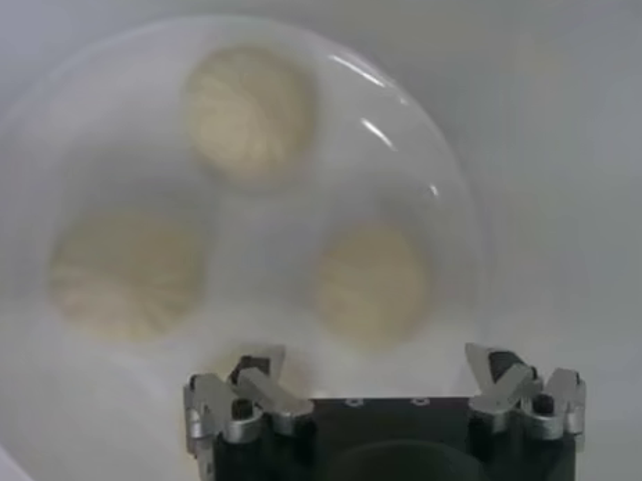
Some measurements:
the camera and the spot at (411, 201) less than 6 in apart? True or false?
False

What's the distance from my viewpoint to the spot at (190, 223) in inches?
11.8

From this vantage point, how far off is the spot at (124, 160) in inches?
11.5

Give me the depth of the spot at (97, 445). Measure in inches.
10.9

The spot at (573, 118) — depth in inches?
14.6

